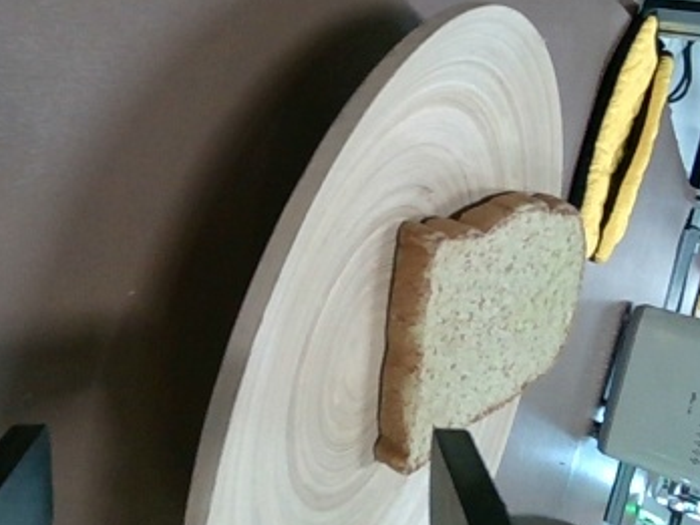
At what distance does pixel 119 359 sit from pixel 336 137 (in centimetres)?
8.7

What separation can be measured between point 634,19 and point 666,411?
727mm

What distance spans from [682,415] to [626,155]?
0.608 meters

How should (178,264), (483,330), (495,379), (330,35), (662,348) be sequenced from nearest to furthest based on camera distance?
1. (178,264)
2. (330,35)
3. (483,330)
4. (495,379)
5. (662,348)

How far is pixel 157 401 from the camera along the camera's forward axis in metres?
0.240

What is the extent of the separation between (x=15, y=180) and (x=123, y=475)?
0.105 m

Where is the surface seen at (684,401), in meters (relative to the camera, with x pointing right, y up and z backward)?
(0.503, -0.207, -1.242)

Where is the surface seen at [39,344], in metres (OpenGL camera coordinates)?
(-0.077, -0.020, -0.190)

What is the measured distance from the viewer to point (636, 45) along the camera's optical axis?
2.280 ft

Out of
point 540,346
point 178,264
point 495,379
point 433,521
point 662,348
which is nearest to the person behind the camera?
point 433,521

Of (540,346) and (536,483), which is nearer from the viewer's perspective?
(540,346)

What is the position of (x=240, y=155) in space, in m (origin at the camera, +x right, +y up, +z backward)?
(-0.035, 0.034, -0.243)

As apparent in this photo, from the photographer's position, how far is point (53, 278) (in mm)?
188

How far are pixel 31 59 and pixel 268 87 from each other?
0.095m

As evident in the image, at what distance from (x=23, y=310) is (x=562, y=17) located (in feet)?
1.473

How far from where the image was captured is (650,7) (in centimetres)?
73.0

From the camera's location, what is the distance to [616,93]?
69.4 centimetres

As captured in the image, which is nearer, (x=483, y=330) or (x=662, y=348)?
(x=483, y=330)

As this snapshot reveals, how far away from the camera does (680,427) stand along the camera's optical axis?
4.079 feet

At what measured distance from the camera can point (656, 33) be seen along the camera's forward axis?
74.8 centimetres

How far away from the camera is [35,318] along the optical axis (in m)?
0.186

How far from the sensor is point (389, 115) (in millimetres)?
256
